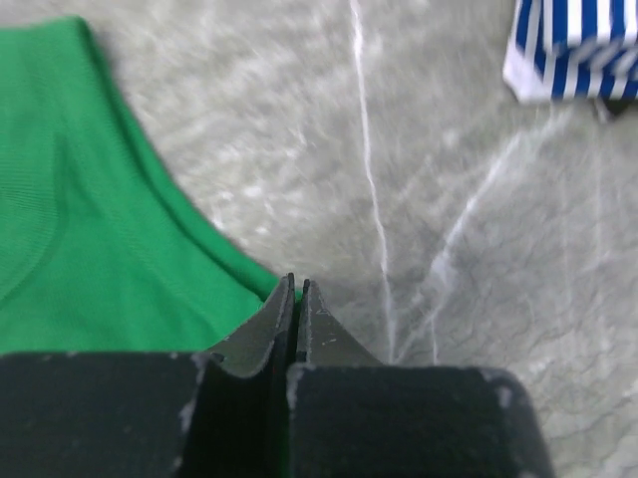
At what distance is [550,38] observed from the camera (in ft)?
0.489

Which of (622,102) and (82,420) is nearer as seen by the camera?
(82,420)

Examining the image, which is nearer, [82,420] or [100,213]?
[82,420]

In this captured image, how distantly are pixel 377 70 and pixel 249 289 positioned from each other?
0.127 metres

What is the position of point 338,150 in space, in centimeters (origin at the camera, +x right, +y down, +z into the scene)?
(1.0, -4.4, 19.1)

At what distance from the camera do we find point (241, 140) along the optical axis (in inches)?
7.50

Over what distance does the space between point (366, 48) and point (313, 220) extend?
0.095 metres

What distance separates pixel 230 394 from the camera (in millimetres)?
44

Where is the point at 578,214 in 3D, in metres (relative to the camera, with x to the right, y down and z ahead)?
(0.128, -0.013, 0.189)

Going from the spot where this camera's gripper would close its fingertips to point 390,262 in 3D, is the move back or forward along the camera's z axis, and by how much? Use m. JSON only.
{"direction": "forward", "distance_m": 0.034}

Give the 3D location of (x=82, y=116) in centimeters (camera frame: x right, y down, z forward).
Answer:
(-11.0, -5.9, 18.1)

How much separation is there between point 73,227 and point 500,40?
9.12 inches

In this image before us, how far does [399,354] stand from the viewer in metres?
0.177

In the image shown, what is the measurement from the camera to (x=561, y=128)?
0.195 meters

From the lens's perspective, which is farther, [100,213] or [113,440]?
[100,213]

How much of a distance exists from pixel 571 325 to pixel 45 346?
23.8cm

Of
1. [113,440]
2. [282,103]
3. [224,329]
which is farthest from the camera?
[282,103]

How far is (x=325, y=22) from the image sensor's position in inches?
7.92

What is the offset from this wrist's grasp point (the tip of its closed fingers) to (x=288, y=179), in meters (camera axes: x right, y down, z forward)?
(-0.008, -0.047, 0.039)

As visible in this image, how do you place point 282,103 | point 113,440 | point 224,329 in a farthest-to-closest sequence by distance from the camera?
point 282,103 > point 224,329 > point 113,440

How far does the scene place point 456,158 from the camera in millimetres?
192

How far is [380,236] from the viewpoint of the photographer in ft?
0.607

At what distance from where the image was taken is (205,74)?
0.641 feet

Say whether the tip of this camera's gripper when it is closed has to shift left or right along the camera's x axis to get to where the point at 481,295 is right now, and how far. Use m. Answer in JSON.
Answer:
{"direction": "right", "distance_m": 0.083}

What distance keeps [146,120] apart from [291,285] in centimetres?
11.9

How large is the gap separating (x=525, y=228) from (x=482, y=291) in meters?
0.038

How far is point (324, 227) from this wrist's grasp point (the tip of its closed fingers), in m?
0.044
